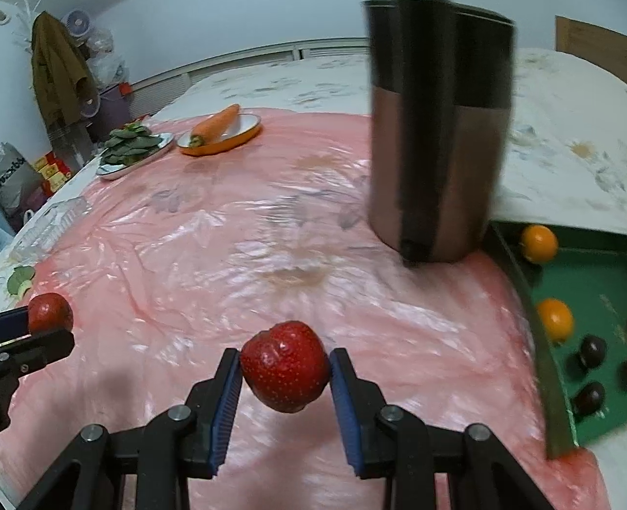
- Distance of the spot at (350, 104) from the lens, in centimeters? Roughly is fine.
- I'd say 61 centimeters.
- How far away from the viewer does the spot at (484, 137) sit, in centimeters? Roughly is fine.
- It's roughly 19 centimeters from the lens.
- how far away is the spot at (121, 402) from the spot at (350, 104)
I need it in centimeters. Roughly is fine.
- The distance is about 67 centimeters.
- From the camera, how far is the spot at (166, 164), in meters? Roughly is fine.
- 0.48 meters, roughly.
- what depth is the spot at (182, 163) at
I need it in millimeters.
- Depth: 476 millimeters.
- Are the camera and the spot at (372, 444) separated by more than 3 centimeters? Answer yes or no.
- Yes.
